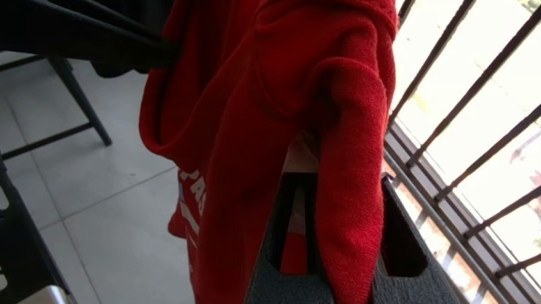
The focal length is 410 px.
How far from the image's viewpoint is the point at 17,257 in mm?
485

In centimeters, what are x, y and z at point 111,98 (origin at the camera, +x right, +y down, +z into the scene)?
(-60.1, -20.5, 163.4)

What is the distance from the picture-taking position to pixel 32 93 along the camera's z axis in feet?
5.092

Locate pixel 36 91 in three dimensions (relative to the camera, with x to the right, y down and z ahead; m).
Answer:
(-0.842, -0.221, 1.557)

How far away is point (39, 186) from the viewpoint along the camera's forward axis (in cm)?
142.2

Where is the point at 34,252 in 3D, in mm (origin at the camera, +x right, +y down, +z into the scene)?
(-269, 116, 489)

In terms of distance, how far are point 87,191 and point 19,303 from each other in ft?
3.363

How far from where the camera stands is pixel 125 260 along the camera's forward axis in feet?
4.279

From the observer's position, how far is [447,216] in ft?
3.615

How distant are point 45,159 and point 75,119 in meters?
0.171

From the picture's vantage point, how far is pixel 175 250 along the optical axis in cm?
132.6

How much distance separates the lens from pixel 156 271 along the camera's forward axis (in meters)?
1.289

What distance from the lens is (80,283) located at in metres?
1.260

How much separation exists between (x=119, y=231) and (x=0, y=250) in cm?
89.2

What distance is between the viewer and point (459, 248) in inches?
41.61

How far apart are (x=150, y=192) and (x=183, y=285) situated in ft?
1.127
